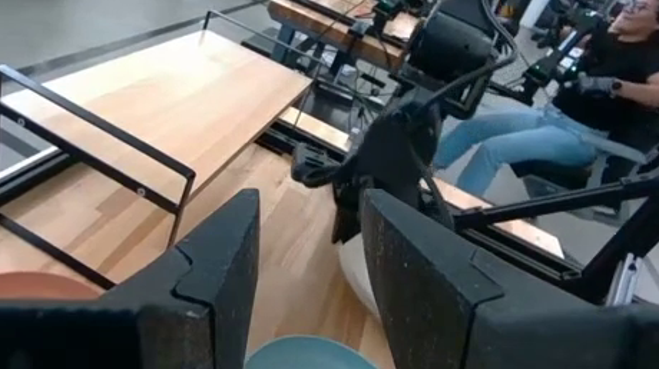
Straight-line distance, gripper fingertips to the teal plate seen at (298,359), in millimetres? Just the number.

403

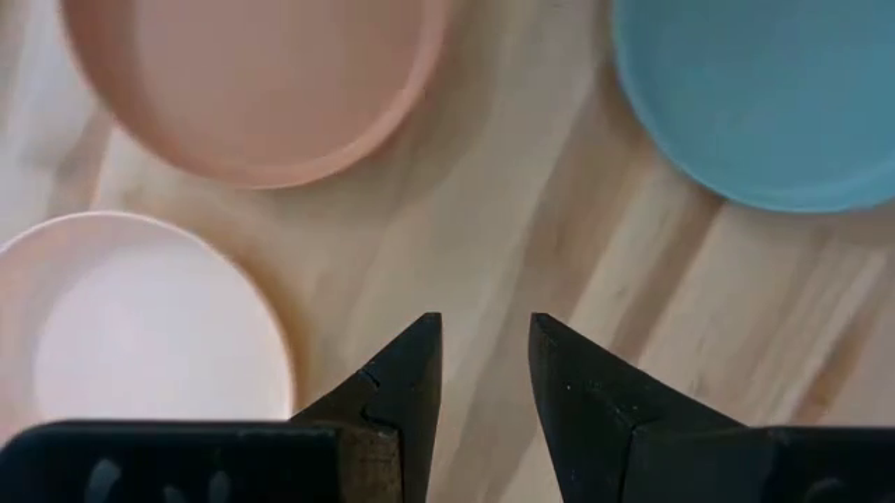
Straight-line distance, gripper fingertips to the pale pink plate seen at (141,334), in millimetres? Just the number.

240

